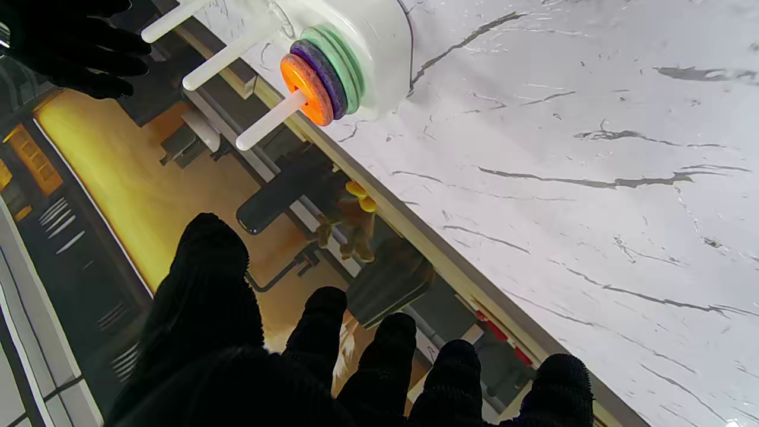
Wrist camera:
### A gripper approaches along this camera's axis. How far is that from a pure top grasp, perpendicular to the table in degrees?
77°

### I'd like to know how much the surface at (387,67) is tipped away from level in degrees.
87°

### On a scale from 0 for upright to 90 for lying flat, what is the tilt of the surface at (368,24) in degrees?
0°

